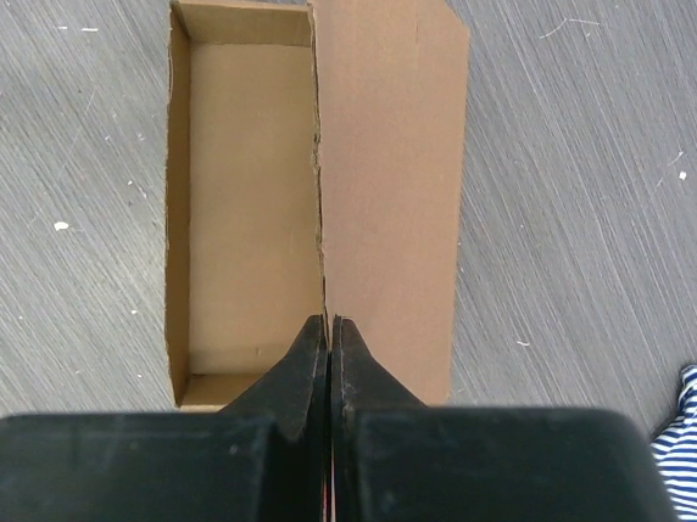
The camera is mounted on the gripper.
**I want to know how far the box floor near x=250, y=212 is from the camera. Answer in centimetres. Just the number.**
35.8

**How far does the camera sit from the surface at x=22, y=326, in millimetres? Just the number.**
335

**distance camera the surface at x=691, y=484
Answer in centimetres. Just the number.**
46.0

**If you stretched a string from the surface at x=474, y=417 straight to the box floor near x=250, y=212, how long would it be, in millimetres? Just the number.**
337

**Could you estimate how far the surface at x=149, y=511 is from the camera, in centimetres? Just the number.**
3.0

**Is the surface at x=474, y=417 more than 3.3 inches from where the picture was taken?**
no

